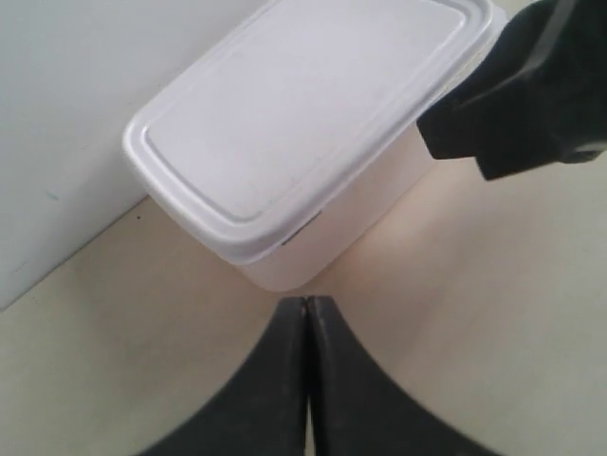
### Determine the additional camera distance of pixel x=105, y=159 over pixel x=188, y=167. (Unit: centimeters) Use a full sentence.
The camera's distance to pixel x=105, y=159 is greater than its distance to pixel x=188, y=167 by 5.2 cm.

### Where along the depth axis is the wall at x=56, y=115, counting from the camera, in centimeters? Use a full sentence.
By my estimate, the wall at x=56, y=115 is 24.5 cm from the camera.

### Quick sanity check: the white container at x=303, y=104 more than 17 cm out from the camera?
Yes.

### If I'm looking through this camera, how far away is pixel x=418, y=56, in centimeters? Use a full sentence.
Measured from the camera, pixel x=418, y=56 is 22.6 cm away.

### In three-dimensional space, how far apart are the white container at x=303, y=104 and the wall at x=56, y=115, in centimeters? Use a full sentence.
Taking depth into account, the white container at x=303, y=104 and the wall at x=56, y=115 are 13.0 cm apart.

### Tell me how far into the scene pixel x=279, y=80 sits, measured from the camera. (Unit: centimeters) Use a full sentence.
From the viewpoint of this photo, pixel x=279, y=80 is 24.3 cm away.

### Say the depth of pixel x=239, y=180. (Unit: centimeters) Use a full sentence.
Measured from the camera, pixel x=239, y=180 is 21.2 cm away.

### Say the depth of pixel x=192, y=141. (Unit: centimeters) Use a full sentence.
Pixel x=192, y=141 is at a depth of 23.5 cm.

